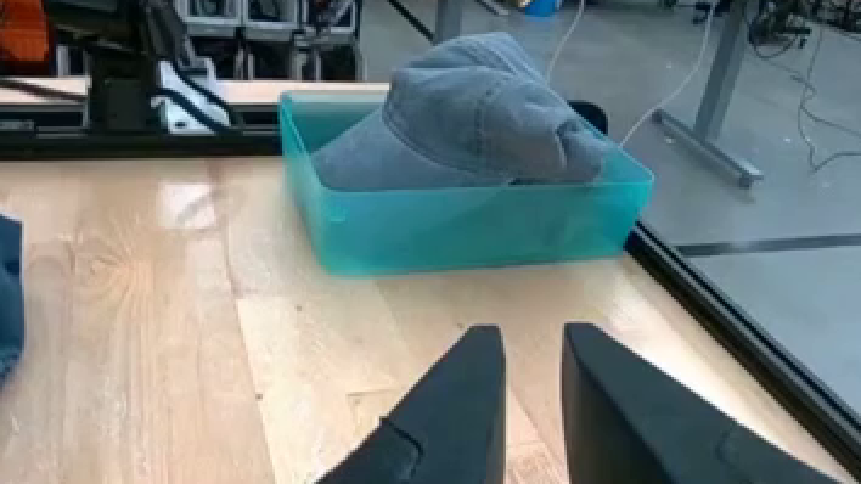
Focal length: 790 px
What lateral correction lines the TCP up with the teal bin at (x=402, y=229)? 1.7 inches to the left
Say the depth of the teal bin at (x=402, y=229). 20.7 inches
remaining TCP advance to the grey hat at (x=473, y=127)? 16.3 inches
